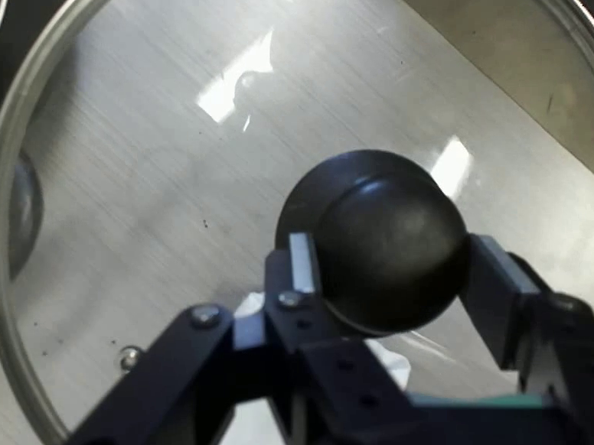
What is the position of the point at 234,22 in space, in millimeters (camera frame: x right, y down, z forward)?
(-39, -124, 344)

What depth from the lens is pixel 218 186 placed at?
349mm

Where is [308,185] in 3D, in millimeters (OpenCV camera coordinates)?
(3, -12, 176)

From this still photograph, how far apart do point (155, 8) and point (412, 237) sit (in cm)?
26.1

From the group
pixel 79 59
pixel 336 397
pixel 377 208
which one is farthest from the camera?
pixel 79 59

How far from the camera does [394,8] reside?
34.6 cm

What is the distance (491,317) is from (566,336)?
0.040m

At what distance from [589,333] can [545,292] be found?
0.056 ft

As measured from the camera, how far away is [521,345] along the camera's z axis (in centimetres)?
13.3

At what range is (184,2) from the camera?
34.4 cm

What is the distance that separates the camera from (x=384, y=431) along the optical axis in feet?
0.271

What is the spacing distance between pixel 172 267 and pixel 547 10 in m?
0.248

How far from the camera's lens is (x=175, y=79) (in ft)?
1.136

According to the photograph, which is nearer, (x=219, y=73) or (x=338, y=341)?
(x=338, y=341)

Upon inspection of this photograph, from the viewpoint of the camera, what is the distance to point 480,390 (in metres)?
0.356

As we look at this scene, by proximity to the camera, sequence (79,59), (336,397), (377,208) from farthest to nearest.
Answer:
(79,59), (377,208), (336,397)

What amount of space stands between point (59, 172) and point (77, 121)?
34 mm

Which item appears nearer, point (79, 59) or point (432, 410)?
point (432, 410)

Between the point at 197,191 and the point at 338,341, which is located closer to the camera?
the point at 338,341

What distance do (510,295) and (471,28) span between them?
0.859 feet

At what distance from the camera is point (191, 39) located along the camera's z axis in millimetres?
345

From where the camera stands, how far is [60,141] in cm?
34.8

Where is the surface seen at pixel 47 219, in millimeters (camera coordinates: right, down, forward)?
(-157, -2, 350)
